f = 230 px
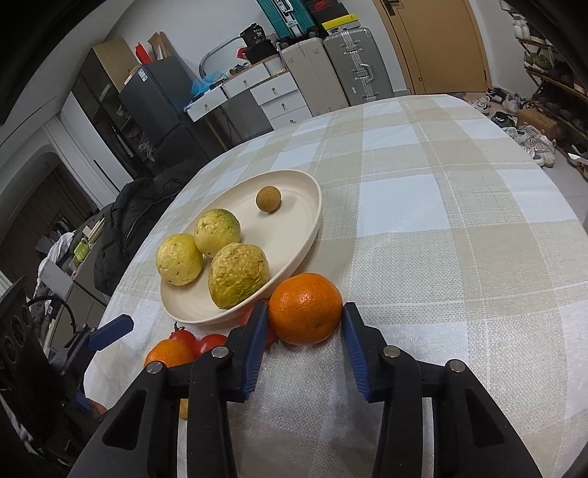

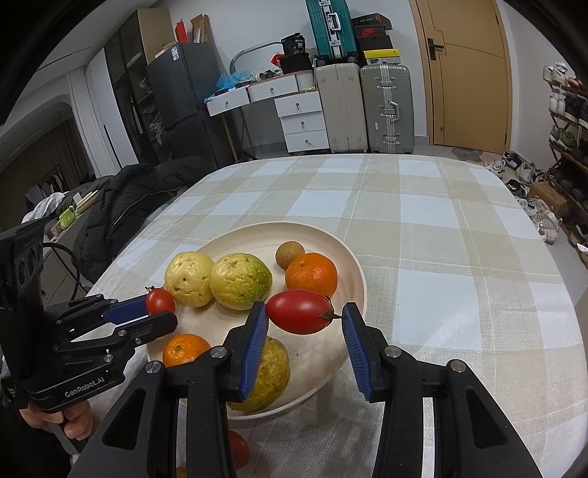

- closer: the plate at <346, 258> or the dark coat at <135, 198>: The plate
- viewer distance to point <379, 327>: 16 cm
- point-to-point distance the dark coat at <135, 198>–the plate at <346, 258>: 76 cm
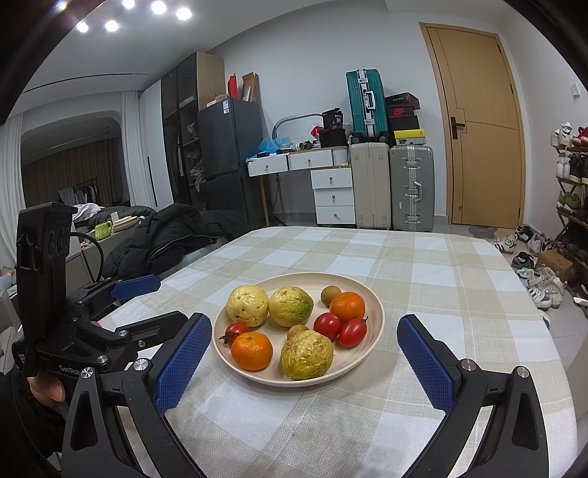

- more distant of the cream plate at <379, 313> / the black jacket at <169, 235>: The black jacket
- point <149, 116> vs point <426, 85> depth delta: 86 cm
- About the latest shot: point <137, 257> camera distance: 64 cm
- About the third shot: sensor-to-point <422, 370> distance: 8 cm
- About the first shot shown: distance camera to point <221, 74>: 147 cm
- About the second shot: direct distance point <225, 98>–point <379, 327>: 202 cm
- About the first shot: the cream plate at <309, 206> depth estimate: 22 cm
